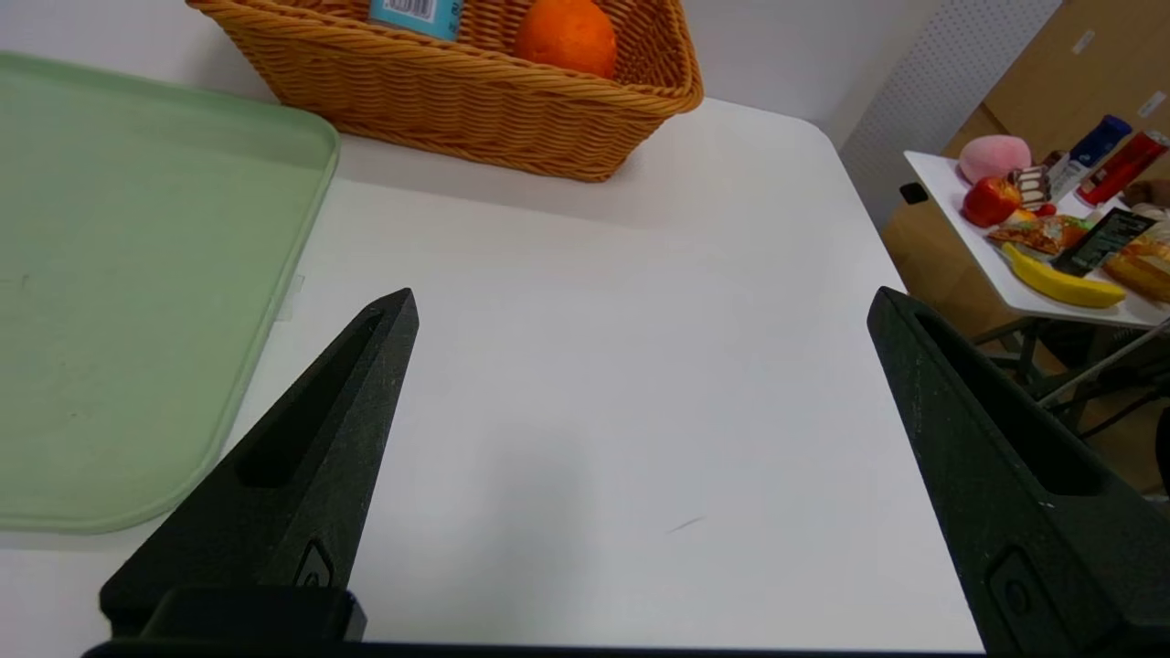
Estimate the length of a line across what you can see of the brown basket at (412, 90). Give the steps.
Real span ≈ 26.5 cm
Edge pixels: (271, 90), (702, 90)
Span in the image = 702 - 271 = 431 px
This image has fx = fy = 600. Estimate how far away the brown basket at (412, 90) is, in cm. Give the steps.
Depth = focal length × real span / span in the image = 600 × 26.5 / 431 = 36.9 cm
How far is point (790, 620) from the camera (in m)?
0.256
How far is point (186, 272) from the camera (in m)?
0.291
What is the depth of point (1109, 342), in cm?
127.7
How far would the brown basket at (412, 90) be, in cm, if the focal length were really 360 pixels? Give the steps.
Depth = focal length × real span / span in the image = 360 × 26.5 / 431 = 22.1 cm
